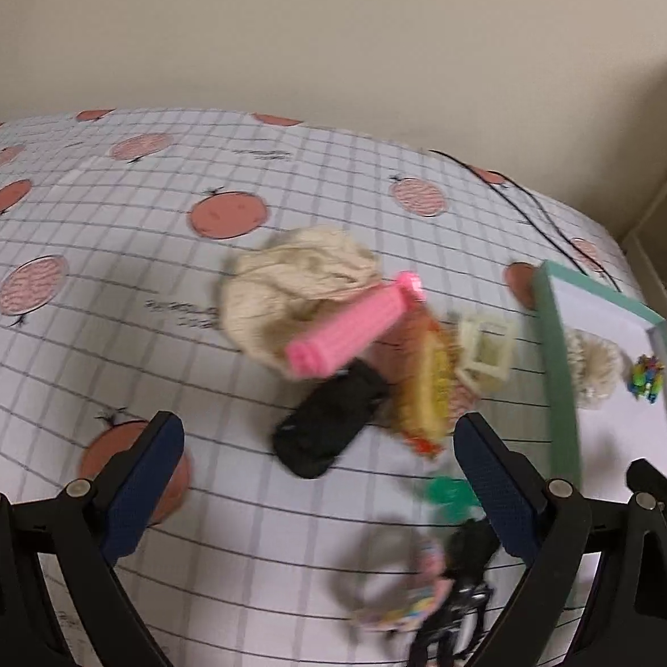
Question: Were this image turned on its side clockwise, would the pink ribbed roller be shown below or above the cream clip?
A: below B: above
Answer: B

Question: If I want a cropped picture showing the cream clip without the pink ribbed roller, should I cut from the left or right side?
A: right B: left
Answer: B

